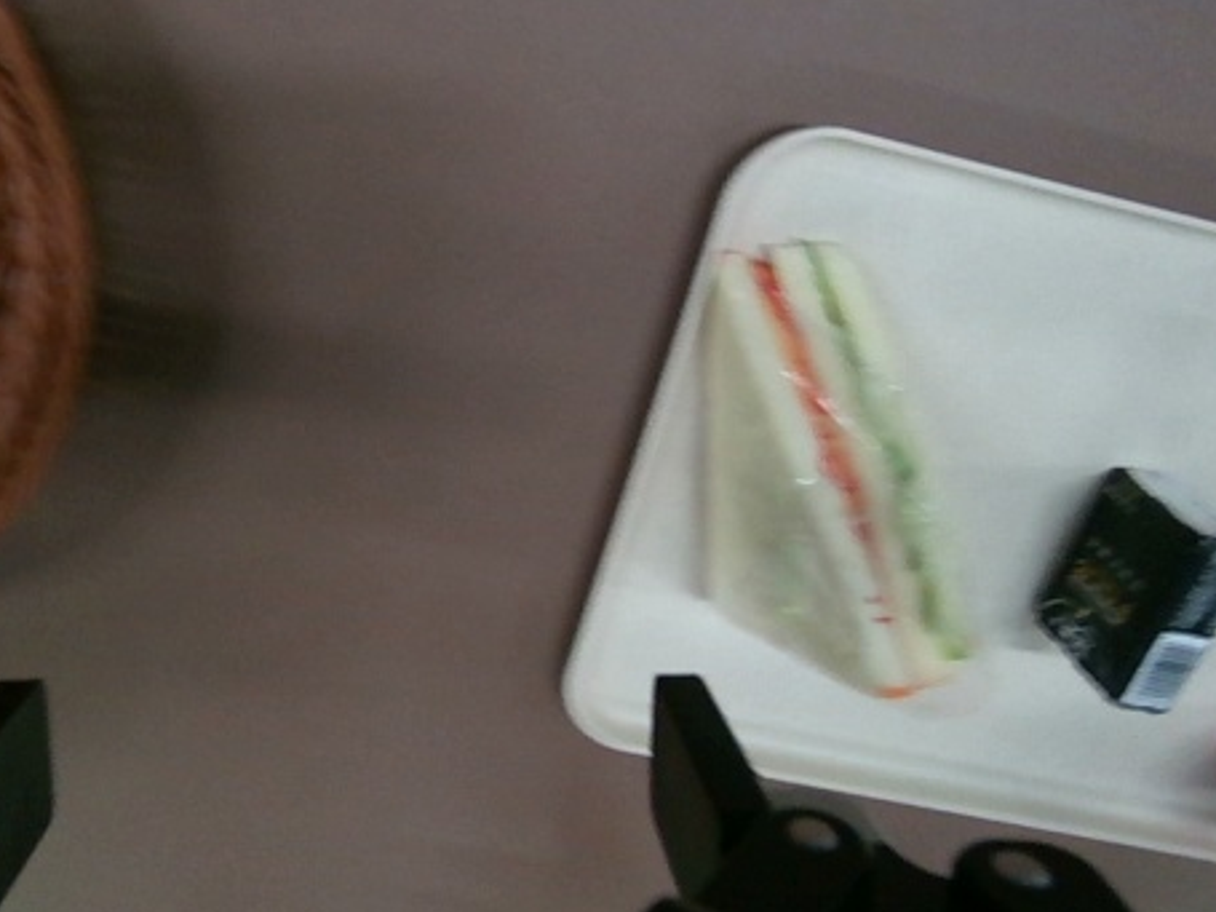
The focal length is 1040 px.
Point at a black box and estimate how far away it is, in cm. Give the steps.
Location: (1145, 584)
Edge pixels: (1088, 674), (1194, 500)
Span in the image = √((1194 - 1088)² + (674 - 500)²) = 204 px
Physical span ≈ 7.4 cm
Depth = focal length × physical span / span in the image = 1040 × 7.4 / 204 = 37.7 cm
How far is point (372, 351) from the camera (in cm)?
38.1
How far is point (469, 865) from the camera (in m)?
0.472
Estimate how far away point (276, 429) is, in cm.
39.2
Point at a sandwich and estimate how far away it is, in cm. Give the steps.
Location: (829, 554)
Edge pixels: (752, 255), (859, 685)
Span in the image = √((859 - 752)² + (685 - 255)²) = 443 px
Physical span ≈ 14.5 cm
Depth = focal length × physical span / span in the image = 1040 × 14.5 / 443 = 34.0 cm
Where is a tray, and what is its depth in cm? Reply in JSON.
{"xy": [1083, 330], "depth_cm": 37.6}
